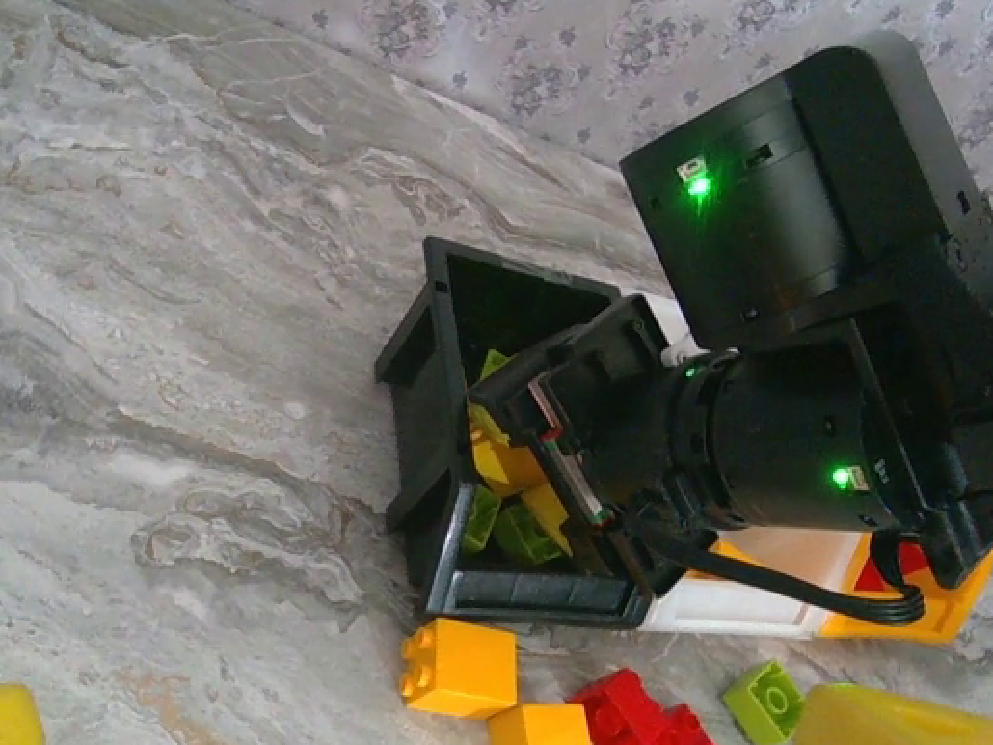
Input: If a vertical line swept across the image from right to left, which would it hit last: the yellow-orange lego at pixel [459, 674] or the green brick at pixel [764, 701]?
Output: The yellow-orange lego
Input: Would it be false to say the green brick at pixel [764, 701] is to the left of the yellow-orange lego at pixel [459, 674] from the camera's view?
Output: Yes
